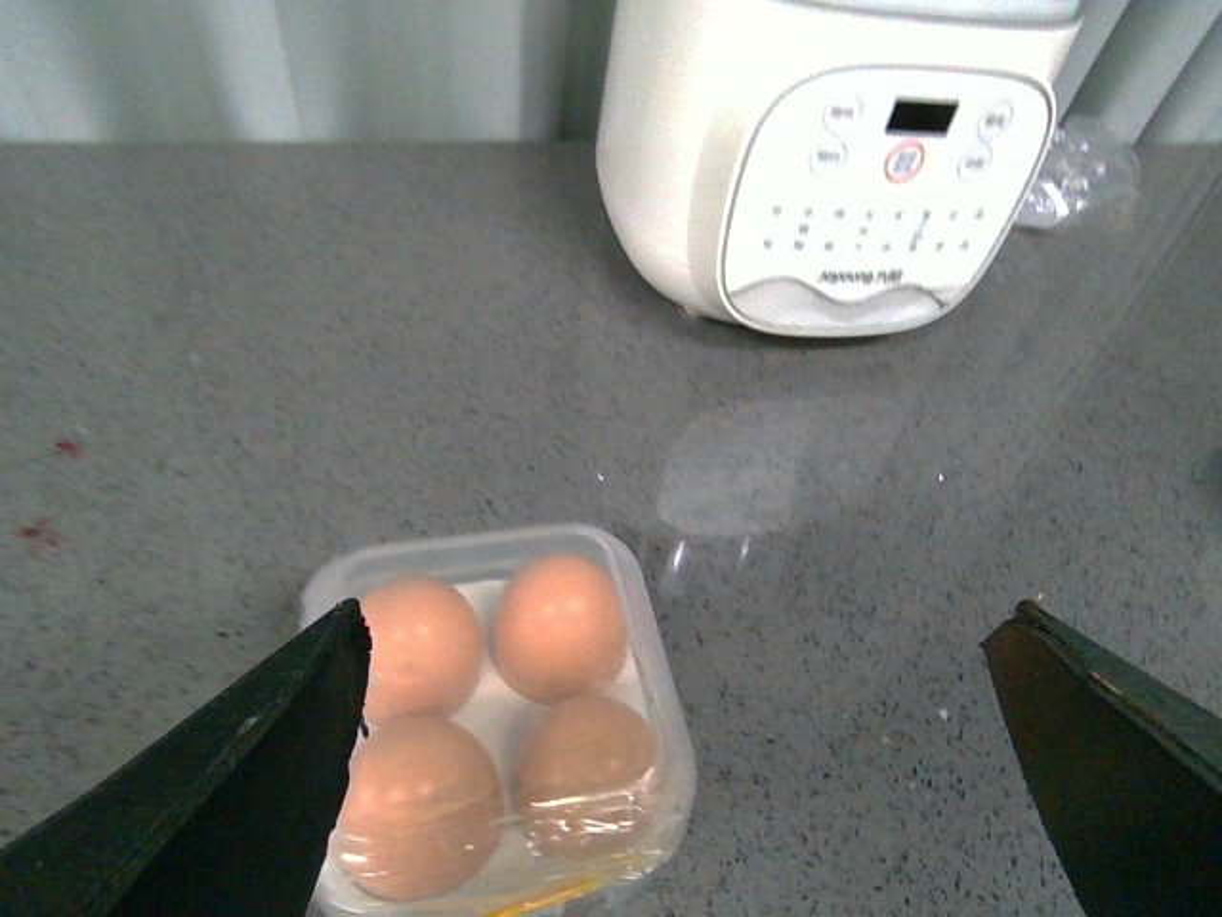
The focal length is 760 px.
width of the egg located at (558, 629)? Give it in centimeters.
~3.7 centimeters
